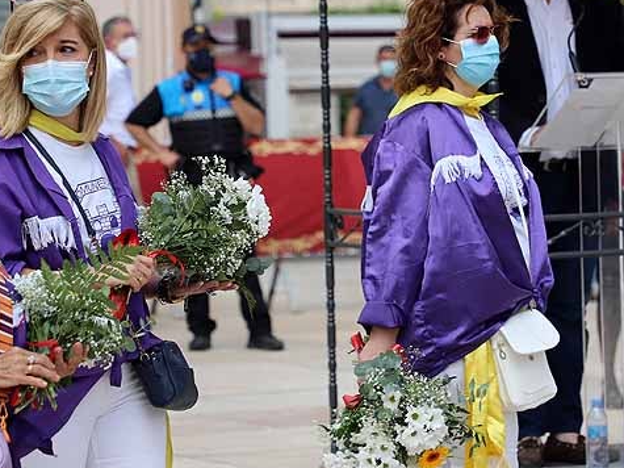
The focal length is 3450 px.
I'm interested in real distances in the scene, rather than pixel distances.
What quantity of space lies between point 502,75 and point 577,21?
13.9 inches

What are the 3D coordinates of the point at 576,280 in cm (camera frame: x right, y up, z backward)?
(96, -17, -1254)

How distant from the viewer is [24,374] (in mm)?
7458

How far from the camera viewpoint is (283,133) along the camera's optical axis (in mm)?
48101

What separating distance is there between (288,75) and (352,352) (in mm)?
53225

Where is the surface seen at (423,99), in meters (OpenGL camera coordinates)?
(0.31, 0.37, -9.52)

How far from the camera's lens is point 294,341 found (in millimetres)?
23394

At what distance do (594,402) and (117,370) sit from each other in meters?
4.16

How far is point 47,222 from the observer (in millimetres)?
8245

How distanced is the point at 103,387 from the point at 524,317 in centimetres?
150

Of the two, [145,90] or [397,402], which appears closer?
[397,402]

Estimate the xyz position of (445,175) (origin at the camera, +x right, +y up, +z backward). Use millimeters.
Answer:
(358, 156, -9211)

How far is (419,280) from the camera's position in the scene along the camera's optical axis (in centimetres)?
926

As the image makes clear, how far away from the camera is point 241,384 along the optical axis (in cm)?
1953

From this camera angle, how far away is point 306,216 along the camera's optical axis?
2695cm

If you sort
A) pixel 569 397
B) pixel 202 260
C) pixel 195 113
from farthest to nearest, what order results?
pixel 195 113 > pixel 569 397 > pixel 202 260

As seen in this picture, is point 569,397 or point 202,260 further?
point 569,397

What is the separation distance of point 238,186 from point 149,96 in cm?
1302

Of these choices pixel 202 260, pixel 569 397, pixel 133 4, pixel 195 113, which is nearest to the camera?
pixel 202 260

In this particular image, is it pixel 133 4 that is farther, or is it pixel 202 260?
pixel 133 4

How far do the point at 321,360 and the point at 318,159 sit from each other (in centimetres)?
657

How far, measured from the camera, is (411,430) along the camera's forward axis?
8645mm

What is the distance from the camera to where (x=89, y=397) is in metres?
8.19
